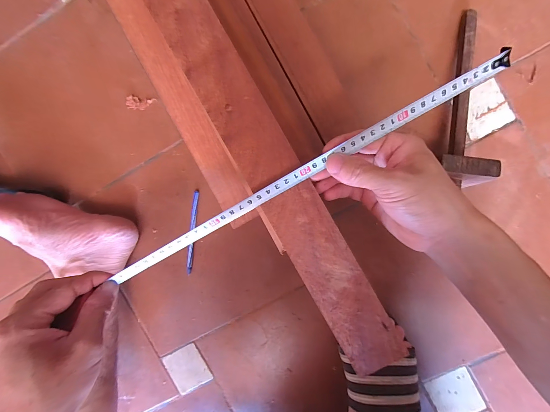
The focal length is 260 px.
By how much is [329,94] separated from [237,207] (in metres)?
0.21

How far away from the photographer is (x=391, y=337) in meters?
0.24

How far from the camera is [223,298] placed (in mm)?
427

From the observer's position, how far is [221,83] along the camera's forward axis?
0.806 feet

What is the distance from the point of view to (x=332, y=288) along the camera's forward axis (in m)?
0.25

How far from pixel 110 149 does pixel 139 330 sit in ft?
1.02

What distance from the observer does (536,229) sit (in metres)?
0.38

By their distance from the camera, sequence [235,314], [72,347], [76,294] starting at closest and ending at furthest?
[72,347], [76,294], [235,314]

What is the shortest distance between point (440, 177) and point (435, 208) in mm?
29

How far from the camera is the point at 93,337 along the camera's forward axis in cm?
21.2

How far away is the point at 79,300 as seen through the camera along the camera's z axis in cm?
23.1

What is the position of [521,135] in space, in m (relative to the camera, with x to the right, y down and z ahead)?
(0.357, -0.103, 0.371)

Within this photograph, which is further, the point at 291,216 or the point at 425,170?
the point at 291,216

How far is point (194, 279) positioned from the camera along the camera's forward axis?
42.4cm

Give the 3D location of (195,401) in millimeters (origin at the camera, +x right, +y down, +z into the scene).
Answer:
(-138, 337, 440)

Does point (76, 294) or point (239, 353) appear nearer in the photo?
point (76, 294)

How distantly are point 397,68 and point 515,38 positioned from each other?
16.8 cm

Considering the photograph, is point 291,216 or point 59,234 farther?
point 59,234

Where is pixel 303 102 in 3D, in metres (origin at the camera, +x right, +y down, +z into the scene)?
(0.039, -0.139, 0.344)

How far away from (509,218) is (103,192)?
0.65m

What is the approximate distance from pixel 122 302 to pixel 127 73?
389 millimetres

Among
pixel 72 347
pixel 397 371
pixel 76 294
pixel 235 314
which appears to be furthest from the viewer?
pixel 235 314

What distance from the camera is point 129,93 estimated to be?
425mm
